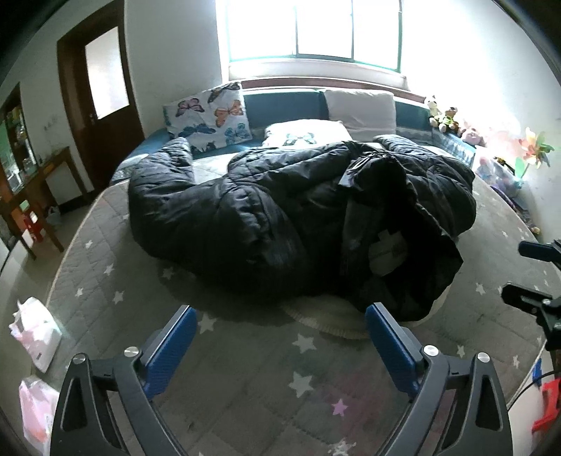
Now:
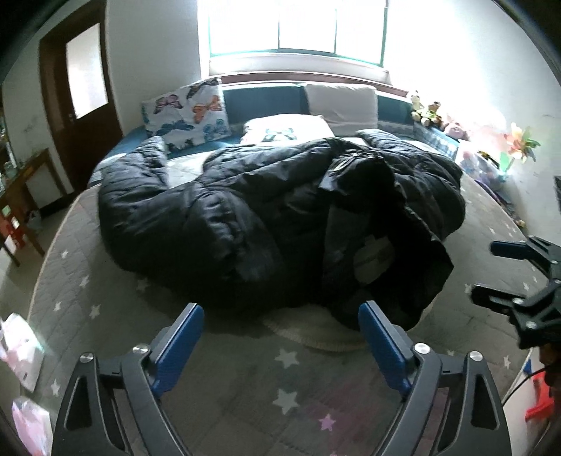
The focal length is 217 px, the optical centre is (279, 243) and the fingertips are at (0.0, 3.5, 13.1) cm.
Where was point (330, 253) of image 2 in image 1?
[347, 242]
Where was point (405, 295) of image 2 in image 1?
[417, 287]
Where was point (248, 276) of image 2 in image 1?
[272, 261]
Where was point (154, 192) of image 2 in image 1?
[184, 186]
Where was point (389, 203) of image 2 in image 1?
[402, 200]
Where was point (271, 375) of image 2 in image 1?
[288, 359]
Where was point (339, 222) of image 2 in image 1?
[356, 216]
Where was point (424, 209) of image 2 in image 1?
[435, 209]
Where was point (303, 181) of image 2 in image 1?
[324, 179]
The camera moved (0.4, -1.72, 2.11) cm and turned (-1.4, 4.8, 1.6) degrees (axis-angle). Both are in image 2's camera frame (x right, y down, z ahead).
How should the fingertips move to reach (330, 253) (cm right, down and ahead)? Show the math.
Same point in image 1: (347, 242)
Lens distortion: small
With the camera's turn undone = (347, 242) rotated by (1.4, -4.8, -1.6) degrees = (327, 235)
Shift in y = 235 - 253 = -18 px
Pixels from centre = 235 - 243 = -8 px
Depth = (focal length * move down - pixels from centre * move ahead) / shift = (217 * (-1.72) - (-8) * 2.11) / (-18) = (-373.24 - (-16.88)) / (-18) = -356.36 / (-18) = 19.8 cm
Right of the camera = (x - centre x) * depth / focal length = (330 - 279) * 19.8 / 217 = 4.7 cm
Down from the camera = (y - centre y) * depth / focal length = (253 - 243) * 19.8 / 217 = 0.9 cm
Offset = (right, down, depth) - fingertips = (4.7, 0.9, 19.8) - (0.0, 3.5, 13.1) = (4.7, -2.6, 6.7) cm
Between the fingers? no
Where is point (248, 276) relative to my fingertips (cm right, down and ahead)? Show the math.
Same point in image 1: (272, 261)
Lens distortion: small
With the camera's turn undone = (272, 261) rotated by (1.4, -4.8, -1.6) degrees = (254, 256)
Shift in y = 256 - 276 = -20 px
Pixels from centre = 256 - 243 = 13 px
Depth = (focal length * move down - pixels from centre * move ahead) / shift = (217 * (-1.72) - 13 * 2.11) / (-20) = (-373.24 - 27.43) / (-20) = -400.67 / (-20) = 20.0 cm
Right of the camera ~ -3.0 cm
Down from the camera ~ 3.1 cm
Offset = (right, down, depth) - fingertips = (-3.0, 3.1, 20.0) - (0.0, 3.5, 13.1) = (-3.0, -0.4, 6.9) cm
Between the fingers? no
